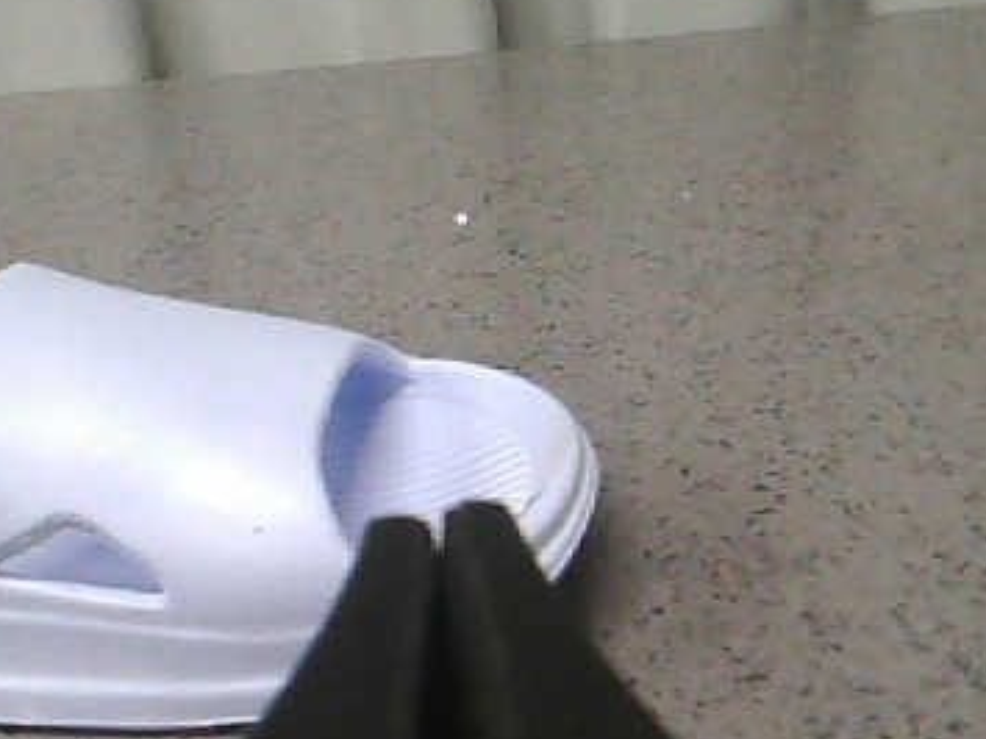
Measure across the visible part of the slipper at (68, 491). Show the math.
Actual size ≈ 8.9 cm
Opposite edges: (60, 722), (76, 278)
Size in the image = √((76 - 60)² + (722 - 278)²) = 444 px
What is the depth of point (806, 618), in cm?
24.5
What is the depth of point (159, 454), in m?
0.235
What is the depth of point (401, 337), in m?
0.367
